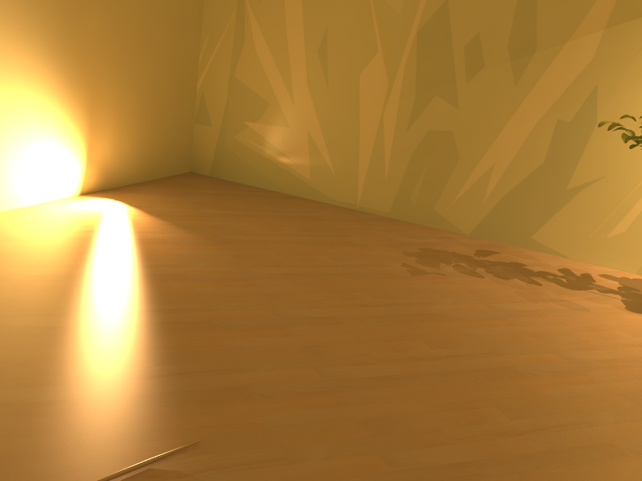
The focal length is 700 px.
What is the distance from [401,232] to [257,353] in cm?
157

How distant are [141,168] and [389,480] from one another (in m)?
2.54

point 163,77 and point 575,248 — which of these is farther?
point 163,77

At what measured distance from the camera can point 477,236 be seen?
11.1 feet

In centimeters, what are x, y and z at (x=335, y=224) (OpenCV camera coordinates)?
(7, -8, 327)

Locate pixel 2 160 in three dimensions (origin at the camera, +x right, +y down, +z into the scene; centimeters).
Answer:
(-124, -31, 273)

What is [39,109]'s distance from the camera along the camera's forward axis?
2.84m

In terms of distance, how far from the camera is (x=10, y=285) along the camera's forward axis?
6.87ft

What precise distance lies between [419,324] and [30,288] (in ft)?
3.91

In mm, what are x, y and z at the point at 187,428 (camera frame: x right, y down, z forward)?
(-284, 401, 1488)

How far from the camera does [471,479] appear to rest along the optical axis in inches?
56.6

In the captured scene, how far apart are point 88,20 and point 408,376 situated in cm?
211

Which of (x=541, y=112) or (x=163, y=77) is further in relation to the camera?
(x=163, y=77)

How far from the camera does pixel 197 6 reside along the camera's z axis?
3.67m

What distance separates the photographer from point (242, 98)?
3.74 m

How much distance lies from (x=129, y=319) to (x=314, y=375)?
1.87 feet

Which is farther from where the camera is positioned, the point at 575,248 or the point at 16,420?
the point at 575,248

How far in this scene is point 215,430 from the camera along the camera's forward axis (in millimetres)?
1492

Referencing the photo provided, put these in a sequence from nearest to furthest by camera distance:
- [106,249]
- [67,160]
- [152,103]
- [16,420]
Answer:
1. [16,420]
2. [106,249]
3. [67,160]
4. [152,103]

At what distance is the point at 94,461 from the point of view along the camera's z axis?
134 cm

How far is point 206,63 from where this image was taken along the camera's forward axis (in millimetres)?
3778

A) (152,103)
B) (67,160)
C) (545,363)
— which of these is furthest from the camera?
(152,103)

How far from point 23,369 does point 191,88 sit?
2.43m
